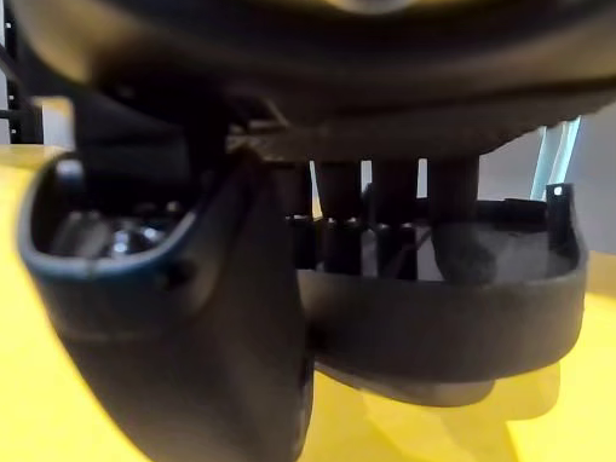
[request] Which one is more distant from the lens: the black plastic housing at <458, 328> or the spot at pixel <483, 5>?
[reply] the black plastic housing at <458, 328>
[request] Which one is more distant from the lens: the spot at pixel <249, 195> or the spot at pixel <462, 431>?
[reply] the spot at pixel <462, 431>
[request] Which one is more distant from the lens: the spot at pixel <85, 235> or the spot at pixel <416, 152>?
[reply] the spot at pixel <416, 152>
[request] For the log: distance between the spot at pixel <433, 456> and the black plastic housing at <458, 328> in m?
[reply] 0.050 m
[request] How much is the distance from the spot at pixel <483, 5> to the spot at pixel <85, 235> in m?
[reply] 0.063 m
[request] What is the distance between the camera and the spot at pixel <433, 456> in m?
[reply] 0.107 m
[request] Is it more than 0.3 m from the camera to the spot at pixel <356, 409>?
[reply] nope
